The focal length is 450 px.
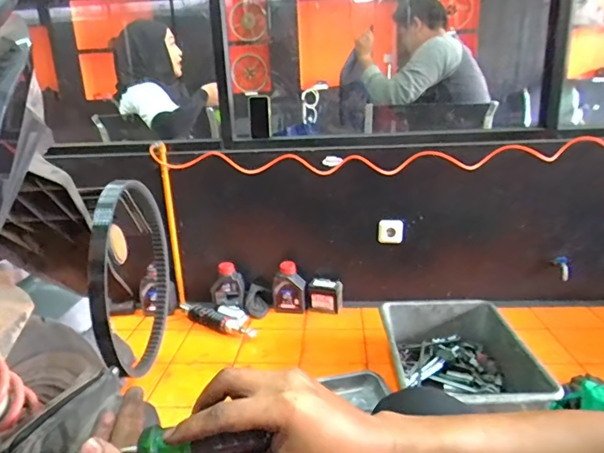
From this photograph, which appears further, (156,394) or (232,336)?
(232,336)

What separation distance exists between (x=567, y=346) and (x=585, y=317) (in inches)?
5.40

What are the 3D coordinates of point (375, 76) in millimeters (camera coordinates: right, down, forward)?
(288, -587, 1739)

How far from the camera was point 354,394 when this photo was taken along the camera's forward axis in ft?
3.826

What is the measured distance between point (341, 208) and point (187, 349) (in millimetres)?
700

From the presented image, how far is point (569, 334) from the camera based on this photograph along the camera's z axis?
1474mm

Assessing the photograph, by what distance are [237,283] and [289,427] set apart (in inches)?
52.27

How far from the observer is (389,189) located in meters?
1.486

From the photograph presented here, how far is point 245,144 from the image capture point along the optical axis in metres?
1.598

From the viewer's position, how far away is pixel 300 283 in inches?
62.45

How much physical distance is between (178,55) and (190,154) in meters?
0.564

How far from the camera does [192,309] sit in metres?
1.593

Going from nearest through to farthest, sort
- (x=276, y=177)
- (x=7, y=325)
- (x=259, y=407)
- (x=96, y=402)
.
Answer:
(x=259, y=407), (x=96, y=402), (x=7, y=325), (x=276, y=177)

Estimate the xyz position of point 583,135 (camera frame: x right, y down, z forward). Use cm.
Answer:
(89.8, -29.1, 142.4)

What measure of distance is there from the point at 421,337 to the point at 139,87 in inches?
54.90

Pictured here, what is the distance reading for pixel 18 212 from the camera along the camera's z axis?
22.52 inches

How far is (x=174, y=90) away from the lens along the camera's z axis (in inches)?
72.53

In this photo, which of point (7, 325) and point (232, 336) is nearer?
point (7, 325)

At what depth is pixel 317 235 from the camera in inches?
66.71

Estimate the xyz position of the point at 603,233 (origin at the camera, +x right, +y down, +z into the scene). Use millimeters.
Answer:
(1031, 25, 1526)

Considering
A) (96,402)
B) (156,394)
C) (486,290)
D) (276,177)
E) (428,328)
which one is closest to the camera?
(96,402)

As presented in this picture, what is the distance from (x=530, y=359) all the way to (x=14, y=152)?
1.119 meters
